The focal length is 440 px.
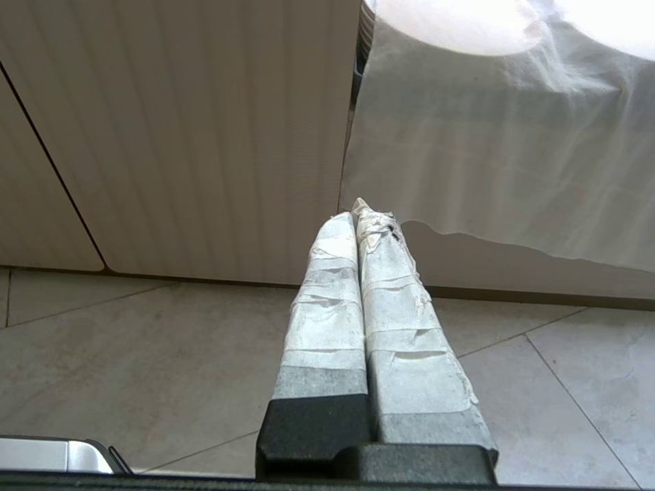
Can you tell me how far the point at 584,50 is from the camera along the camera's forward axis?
545 mm

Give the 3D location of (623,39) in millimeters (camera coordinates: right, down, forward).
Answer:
(368, -256, 544)

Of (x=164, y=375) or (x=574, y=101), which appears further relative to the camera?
(x=164, y=375)

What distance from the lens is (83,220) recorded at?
2.325 ft

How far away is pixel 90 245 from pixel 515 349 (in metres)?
0.795

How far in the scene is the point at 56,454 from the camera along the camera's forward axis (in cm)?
42.8

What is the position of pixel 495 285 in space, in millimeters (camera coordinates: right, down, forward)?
(319, 76, 835)

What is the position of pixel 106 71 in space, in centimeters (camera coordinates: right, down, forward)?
(-25.9, -20.5, 50.7)

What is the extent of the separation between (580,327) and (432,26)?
2.144ft

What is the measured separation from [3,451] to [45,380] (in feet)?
1.109

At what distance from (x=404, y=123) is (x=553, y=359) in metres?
0.550

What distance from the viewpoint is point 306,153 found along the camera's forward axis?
594 mm

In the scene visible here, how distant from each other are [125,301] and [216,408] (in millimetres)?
287

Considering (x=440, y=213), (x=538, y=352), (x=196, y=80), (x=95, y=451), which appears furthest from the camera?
(x=538, y=352)

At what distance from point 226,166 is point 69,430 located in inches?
19.21

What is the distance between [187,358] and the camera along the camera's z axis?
2.518 feet

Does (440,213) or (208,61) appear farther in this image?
(440,213)

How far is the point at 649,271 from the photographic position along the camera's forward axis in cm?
78.7

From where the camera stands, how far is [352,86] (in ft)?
1.728

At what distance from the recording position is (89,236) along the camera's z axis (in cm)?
73.9

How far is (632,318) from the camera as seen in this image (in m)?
0.889

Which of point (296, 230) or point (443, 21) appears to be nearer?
point (443, 21)

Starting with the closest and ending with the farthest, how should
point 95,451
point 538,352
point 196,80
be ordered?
point 95,451
point 196,80
point 538,352
